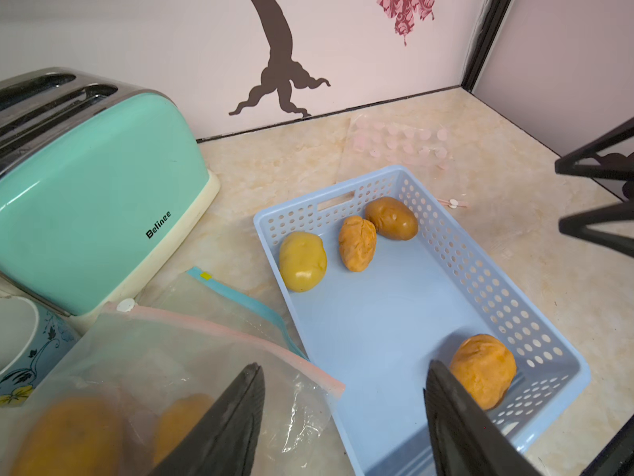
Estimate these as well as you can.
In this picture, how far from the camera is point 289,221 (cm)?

39.0 centimeters.

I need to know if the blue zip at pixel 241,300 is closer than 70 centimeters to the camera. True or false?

True.

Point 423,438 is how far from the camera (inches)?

11.4 inches.

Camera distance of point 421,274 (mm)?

400 millimeters.

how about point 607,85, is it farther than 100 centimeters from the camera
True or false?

False.

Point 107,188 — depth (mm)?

306 millimeters.

